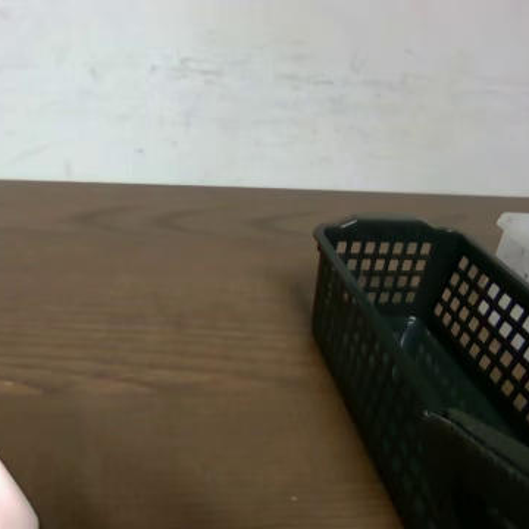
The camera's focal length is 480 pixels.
[request] How far ahead, along the approach direction, is the white fork from the gripper fingers?
[reply] 0.091 m.
[request] By how much, and which way, is the white fork off to the side of the gripper?
[reply] Left 0.097 m.
[request] What's the fingertip-to-target distance if the target is the perforated bin at pixel (443,338)?
[reply] 0.348 m.
